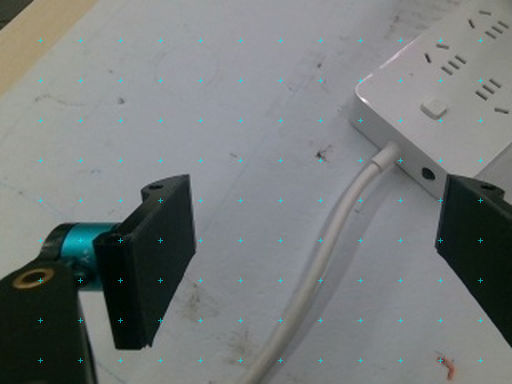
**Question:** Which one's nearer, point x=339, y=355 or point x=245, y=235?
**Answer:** Point x=339, y=355

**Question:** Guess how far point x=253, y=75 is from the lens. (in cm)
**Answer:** Approx. 26.0 centimeters

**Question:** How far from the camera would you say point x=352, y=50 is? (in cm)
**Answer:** Approx. 25.6 centimeters

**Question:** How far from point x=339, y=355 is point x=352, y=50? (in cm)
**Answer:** Approx. 21.0 centimeters

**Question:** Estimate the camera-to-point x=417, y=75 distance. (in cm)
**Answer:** Approx. 20.4 centimeters

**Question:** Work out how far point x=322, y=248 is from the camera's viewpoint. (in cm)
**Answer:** Approx. 19.3 centimeters

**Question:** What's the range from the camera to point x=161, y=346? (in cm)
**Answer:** Approx. 19.5 centimeters

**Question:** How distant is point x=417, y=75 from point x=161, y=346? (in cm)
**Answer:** Approx. 21.7 centimeters

